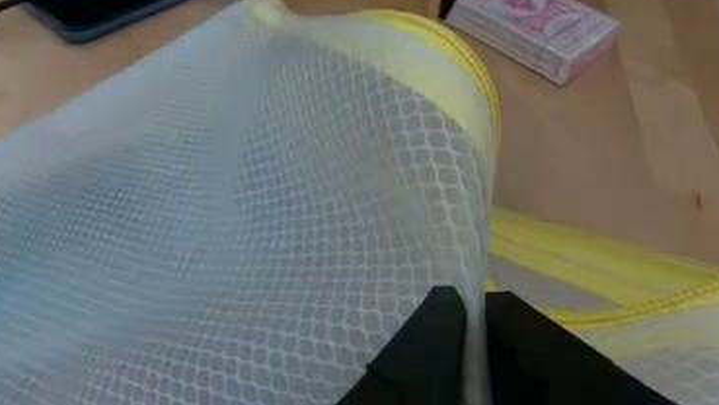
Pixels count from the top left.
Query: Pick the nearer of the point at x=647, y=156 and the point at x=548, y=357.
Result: the point at x=548, y=357
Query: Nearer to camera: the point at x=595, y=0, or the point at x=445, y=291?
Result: the point at x=445, y=291
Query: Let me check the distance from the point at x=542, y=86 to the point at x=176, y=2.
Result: 24.2 cm
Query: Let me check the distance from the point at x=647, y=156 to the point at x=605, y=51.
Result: 10.3 cm
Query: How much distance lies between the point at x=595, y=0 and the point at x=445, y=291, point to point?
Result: 43.0 cm
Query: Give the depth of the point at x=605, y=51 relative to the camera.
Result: 41.2 cm
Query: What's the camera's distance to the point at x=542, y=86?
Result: 38.3 cm
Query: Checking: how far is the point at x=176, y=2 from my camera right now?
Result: 41.8 cm
